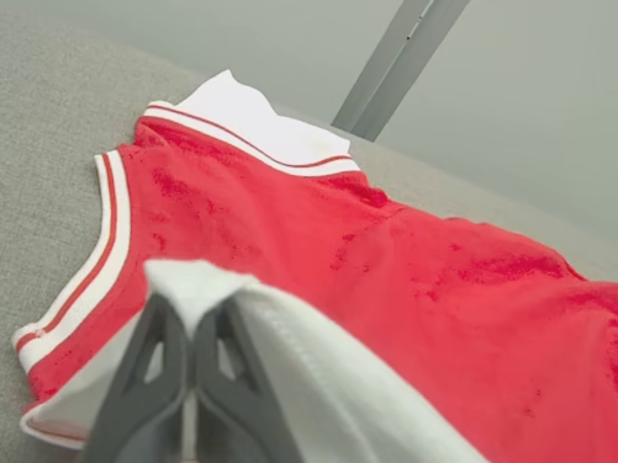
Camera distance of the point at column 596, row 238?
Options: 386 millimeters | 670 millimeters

670 millimeters

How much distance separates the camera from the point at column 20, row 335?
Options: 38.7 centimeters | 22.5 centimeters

22.5 centimeters

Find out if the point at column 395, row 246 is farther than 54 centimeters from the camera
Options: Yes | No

No

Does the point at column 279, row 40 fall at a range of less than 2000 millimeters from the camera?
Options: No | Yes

Yes

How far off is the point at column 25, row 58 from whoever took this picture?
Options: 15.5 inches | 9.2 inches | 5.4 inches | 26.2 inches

15.5 inches

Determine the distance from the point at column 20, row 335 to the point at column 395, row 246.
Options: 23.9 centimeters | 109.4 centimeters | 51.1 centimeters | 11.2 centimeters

23.9 centimeters

